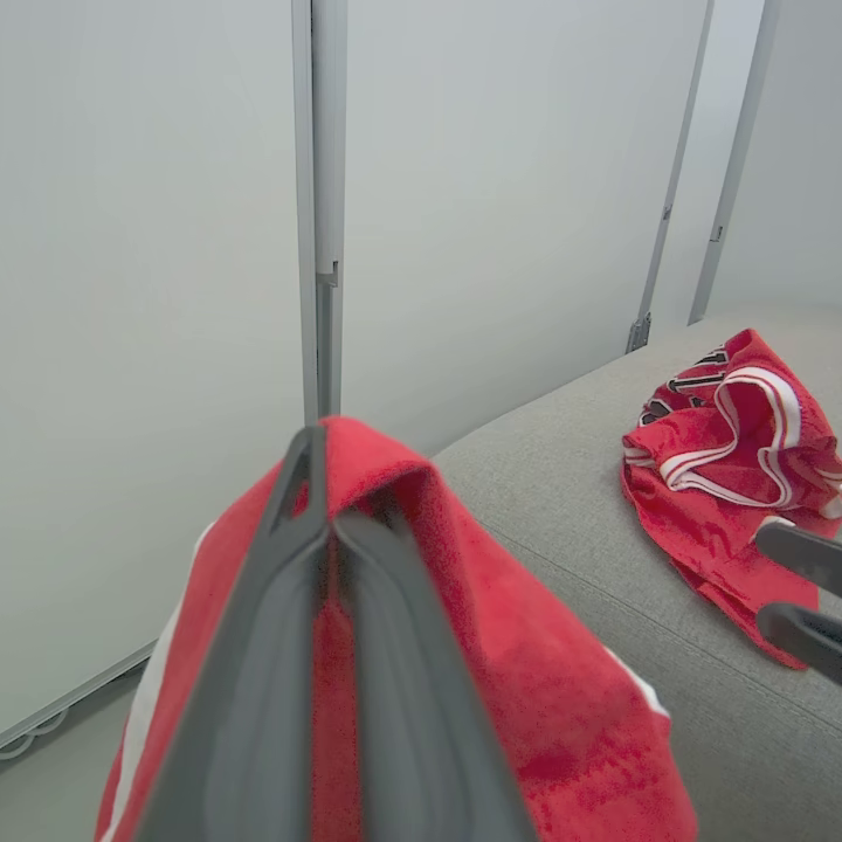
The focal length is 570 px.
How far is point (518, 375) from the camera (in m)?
1.16
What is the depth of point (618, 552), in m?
0.45
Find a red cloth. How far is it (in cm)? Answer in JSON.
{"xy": [733, 466], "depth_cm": 45.0}
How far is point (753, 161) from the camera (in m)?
1.22
